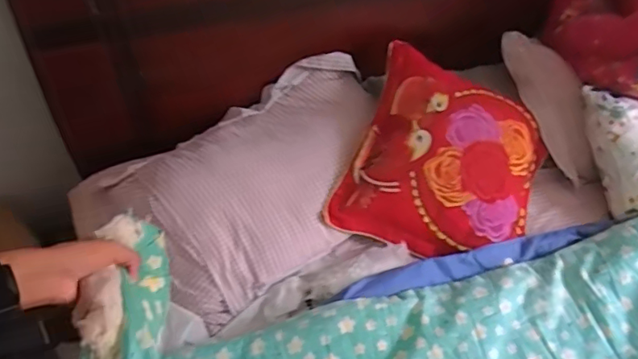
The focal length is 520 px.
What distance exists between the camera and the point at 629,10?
121.3 centimetres

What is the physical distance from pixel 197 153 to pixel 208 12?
0.321 m

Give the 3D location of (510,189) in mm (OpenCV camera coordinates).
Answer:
(422, 22, 1152)

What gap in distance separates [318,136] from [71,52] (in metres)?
0.529

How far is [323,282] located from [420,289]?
191 mm

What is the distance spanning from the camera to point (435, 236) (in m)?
1.092

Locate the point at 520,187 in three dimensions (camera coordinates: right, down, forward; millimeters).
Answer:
(450, 19, 1166)

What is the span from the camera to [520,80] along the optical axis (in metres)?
1.251

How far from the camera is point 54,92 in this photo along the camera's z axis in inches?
43.78

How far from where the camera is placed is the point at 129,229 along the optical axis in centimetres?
57.3

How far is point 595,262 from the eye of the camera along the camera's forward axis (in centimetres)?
106.2

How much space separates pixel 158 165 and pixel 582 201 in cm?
96.8

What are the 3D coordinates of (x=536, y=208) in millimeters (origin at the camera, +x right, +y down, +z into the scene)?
(503, 66, 1205)

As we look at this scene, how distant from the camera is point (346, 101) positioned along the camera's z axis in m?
1.212

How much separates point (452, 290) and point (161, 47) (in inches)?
30.71

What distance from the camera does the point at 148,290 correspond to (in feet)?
1.909

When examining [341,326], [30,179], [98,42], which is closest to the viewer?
[341,326]

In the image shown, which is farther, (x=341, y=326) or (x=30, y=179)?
(x=30, y=179)

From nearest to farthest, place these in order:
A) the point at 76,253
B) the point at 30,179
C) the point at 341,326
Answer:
the point at 76,253 → the point at 341,326 → the point at 30,179

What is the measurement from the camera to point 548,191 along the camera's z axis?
1235mm

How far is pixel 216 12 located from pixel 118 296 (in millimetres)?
815

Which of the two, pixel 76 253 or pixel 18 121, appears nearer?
pixel 76 253

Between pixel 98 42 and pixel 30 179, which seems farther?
pixel 30 179
